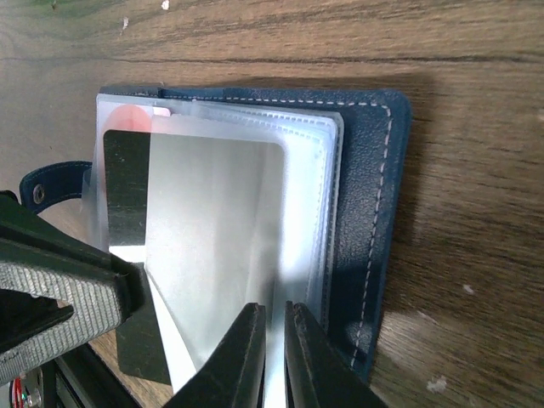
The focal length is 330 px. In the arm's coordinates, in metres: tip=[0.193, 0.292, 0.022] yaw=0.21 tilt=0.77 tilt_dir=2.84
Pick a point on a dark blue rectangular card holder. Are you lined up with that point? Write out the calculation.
Dark blue rectangular card holder: pixel (378, 170)
Going straight down, the gripper lands at: (280, 321)
Gap right in the image ≈ 0.028 m
Gap up in the image ≈ 0.044 m
Image right, in the arm's axes = (cos(yaw), sin(yaw)) = (cos(0.21), sin(0.21)) = (0.978, 0.208)
Image up, in the arm's axes = (-sin(yaw), cos(yaw)) = (-0.208, 0.978)
Move = gap right × image right + gap up × image up = 0.028 × (0.978, 0.208) + 0.044 × (-0.208, 0.978) = (0.018, 0.049) m
Target = tip + move = (0.193, 0.292) + (0.018, 0.049) = (0.211, 0.341) m
Length of the move = √(0.018² + 0.049²) = 0.052 m
Lined up (within 0.02 m)? 0.052 ≥ 0.02, so no
